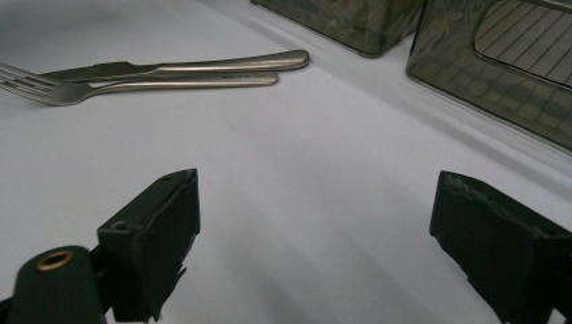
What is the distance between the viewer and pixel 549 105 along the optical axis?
145mm

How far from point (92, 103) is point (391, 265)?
209 mm

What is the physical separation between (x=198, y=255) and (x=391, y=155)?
0.352ft

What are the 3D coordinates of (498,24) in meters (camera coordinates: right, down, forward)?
(0.166, -0.107, 0.226)

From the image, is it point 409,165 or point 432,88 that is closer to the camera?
point 409,165

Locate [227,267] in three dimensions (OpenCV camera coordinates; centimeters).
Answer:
(-2.5, 4.5, 12.3)

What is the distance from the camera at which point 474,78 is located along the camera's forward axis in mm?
164

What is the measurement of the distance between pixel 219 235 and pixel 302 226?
0.125 ft

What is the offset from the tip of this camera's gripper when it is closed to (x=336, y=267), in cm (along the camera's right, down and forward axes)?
(1.2, 3.7, 0.8)

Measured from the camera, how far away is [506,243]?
0.065 m

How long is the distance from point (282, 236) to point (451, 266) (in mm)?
70

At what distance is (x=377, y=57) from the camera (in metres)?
0.210

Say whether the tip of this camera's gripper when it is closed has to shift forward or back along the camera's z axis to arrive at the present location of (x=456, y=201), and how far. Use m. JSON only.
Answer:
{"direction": "back", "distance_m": 0.031}

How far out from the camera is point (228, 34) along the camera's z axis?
0.803 ft

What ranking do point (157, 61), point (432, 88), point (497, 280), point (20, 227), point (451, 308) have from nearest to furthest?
1. point (497, 280)
2. point (451, 308)
3. point (20, 227)
4. point (432, 88)
5. point (157, 61)

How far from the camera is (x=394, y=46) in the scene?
218mm

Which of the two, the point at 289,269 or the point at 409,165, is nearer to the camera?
the point at 289,269

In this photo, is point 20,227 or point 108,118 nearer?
point 20,227

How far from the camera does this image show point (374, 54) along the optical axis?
208 mm

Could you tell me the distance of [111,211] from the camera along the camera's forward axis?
0.144m

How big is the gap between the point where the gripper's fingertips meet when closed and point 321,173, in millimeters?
40

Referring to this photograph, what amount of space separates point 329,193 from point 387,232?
3.2 cm

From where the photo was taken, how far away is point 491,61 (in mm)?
153

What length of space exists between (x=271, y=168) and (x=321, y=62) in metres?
0.099

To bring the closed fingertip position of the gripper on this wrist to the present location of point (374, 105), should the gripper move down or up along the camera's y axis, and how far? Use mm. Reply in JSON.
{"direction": "up", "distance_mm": 41}

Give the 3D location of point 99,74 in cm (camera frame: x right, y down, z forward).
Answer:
(-13.6, -6.3, 21.2)

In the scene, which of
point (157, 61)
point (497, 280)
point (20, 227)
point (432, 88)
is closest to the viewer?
point (497, 280)
